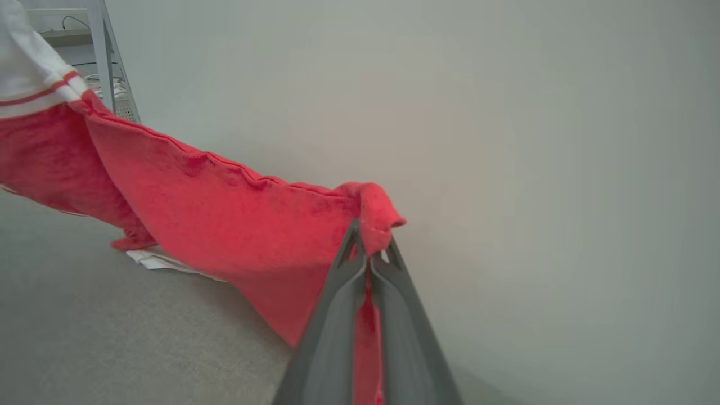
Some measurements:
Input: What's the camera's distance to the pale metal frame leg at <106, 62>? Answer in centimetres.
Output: Approximately 58.5 cm.
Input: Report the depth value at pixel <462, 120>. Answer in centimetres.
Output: It's 26.8 cm away.
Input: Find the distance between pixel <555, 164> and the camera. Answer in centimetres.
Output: Looks like 24.4 cm.
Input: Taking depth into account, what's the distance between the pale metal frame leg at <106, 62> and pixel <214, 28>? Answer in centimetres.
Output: Close to 41.8 cm.
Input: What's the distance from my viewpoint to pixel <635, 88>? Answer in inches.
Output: 7.6 in from the camera.
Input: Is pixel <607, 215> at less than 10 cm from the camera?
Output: no
